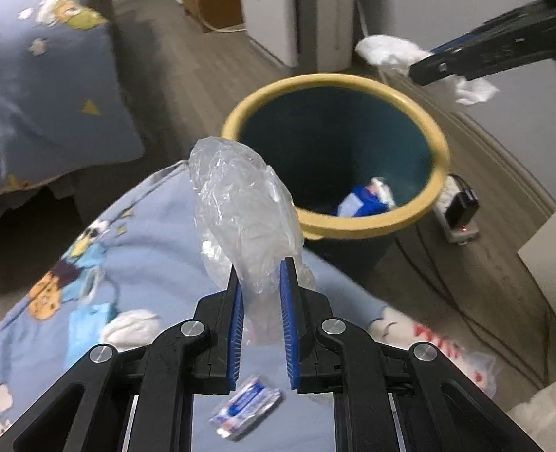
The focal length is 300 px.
Tell me the distance between the camera and the surface at x=512, y=213. No need to be exact. Spell it out.
Answer: Fifty-four centimetres.
distance from camera to the surface at x=147, y=257? No need to be exact. Spell it out.
Answer: Twenty-seven centimetres.
How much deeper does the surface at x=245, y=51 sit in the image than the surface at x=438, y=61? No need to be exact. Spell it out.
Answer: Eighty-three centimetres.
Out of the surface at x=508, y=228 and the surface at x=428, y=188, which is closer in?
Answer: The surface at x=428, y=188.
Range to the surface at x=455, y=226? No need to be exact. Spell it out.
Answer: Fifty centimetres.
